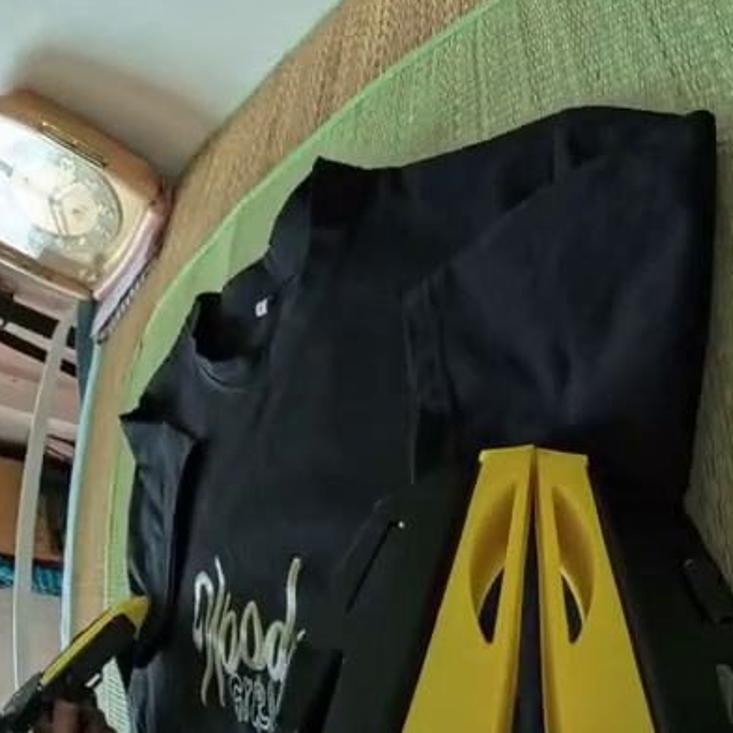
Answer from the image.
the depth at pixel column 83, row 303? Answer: 115.0 centimetres
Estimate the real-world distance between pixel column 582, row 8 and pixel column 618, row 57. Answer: 6.5 centimetres
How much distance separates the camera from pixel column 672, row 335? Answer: 14.2 centimetres
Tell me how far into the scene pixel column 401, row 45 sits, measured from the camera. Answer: 41.5 centimetres
